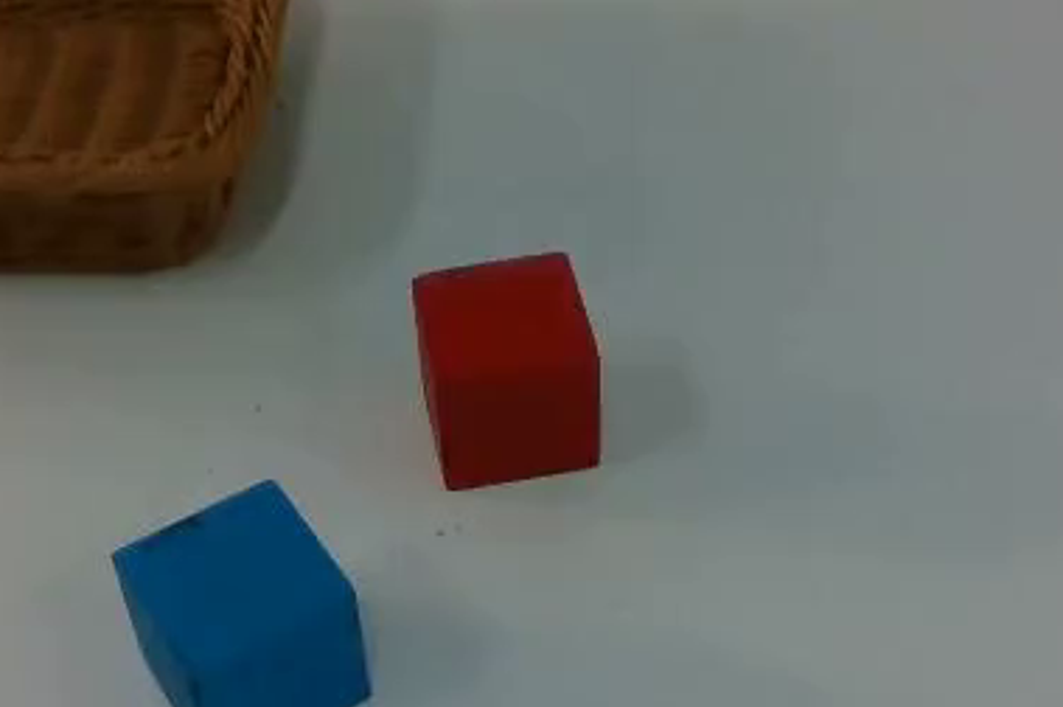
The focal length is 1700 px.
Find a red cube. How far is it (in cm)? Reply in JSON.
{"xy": [509, 349], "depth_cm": 50.1}
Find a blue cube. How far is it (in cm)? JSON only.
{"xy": [239, 604], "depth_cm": 44.8}
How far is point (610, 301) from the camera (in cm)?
58.6
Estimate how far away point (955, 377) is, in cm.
55.4
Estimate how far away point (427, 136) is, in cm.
65.2
